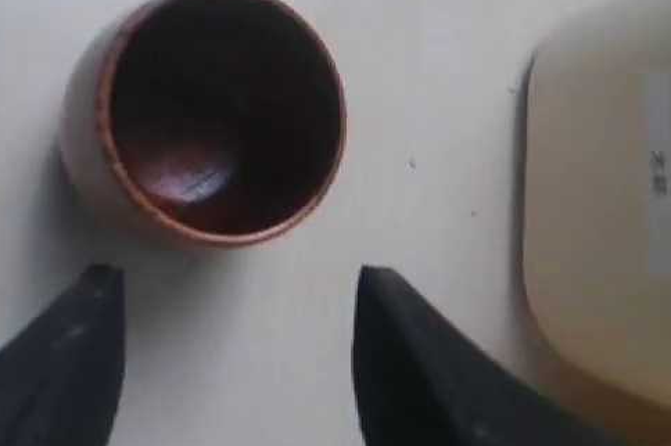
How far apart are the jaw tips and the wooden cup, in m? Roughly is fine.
0.12
